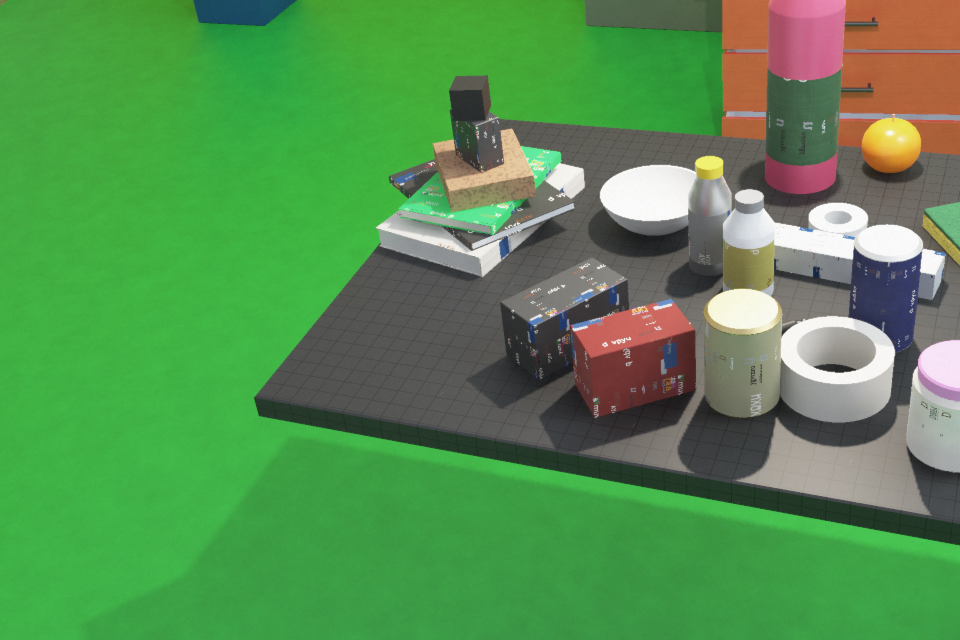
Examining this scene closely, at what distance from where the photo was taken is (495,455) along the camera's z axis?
1276 millimetres

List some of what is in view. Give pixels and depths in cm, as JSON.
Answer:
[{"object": "box", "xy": [554, 314], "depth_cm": 130.4}]

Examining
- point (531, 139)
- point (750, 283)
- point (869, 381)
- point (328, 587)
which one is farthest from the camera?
point (328, 587)

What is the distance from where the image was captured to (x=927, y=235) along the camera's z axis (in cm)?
147.3

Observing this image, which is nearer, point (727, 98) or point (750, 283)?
point (750, 283)

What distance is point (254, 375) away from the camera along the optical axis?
274.3 cm

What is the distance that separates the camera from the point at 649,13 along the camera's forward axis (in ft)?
13.090

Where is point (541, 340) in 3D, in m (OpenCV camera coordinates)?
(0.064, 0.021, 1.307)

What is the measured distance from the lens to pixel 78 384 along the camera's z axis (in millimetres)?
2789

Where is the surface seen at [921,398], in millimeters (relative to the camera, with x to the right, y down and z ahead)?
(395, 70, 1129)

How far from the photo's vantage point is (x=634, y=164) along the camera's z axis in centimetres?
168.9

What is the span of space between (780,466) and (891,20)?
2003mm

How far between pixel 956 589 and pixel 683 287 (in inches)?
37.08

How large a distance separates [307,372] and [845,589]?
3.659 ft

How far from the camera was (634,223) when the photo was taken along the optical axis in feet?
4.918

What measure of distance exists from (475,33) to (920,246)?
10.079 feet

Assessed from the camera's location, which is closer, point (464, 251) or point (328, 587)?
point (464, 251)

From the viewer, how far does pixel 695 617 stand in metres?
2.062
